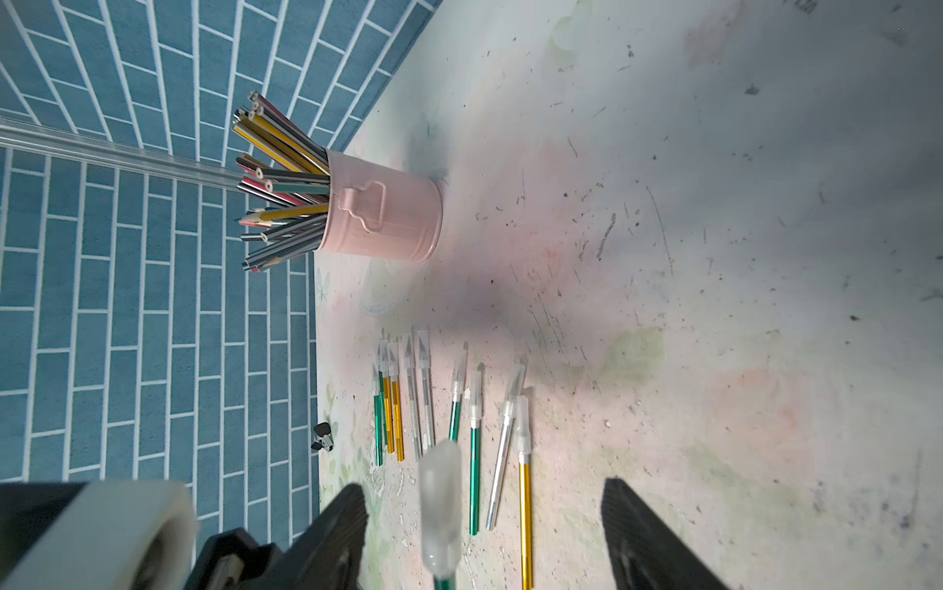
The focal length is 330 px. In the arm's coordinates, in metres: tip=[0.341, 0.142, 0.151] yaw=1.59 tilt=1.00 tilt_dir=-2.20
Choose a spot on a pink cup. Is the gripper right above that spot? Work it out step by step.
Pink cup: at (389, 215)
Going straight down, the gripper lands at: (677, 418)
Error right in the picture ≈ -0.221 m
Error up in the picture ≈ 0.147 m
Picture right, in the arm's axes = (cos(yaw), sin(yaw)) = (cos(1.59), sin(1.59)) = (-0.019, 1.000)
Picture up, in the arm's axes = (-sin(yaw), cos(yaw)) = (-1.000, -0.019)
Move = error right × picture right + error up × picture up = -0.221 × (-0.019, 1.000) + 0.147 × (-1.000, -0.019) = (-0.143, -0.224) m
Goal = tip + move = (0.341, 0.142) + (-0.143, -0.224) = (0.198, -0.082) m
Length of the move = √((-0.143)² + (-0.224)²) = 0.266 m
Lined up (within 0.02 m)? 0.266 ≥ 0.02, so no
